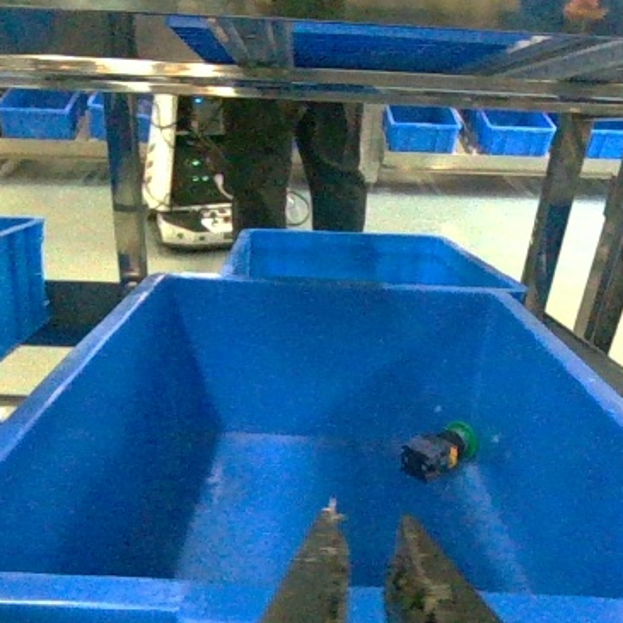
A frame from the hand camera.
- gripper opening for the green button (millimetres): 41
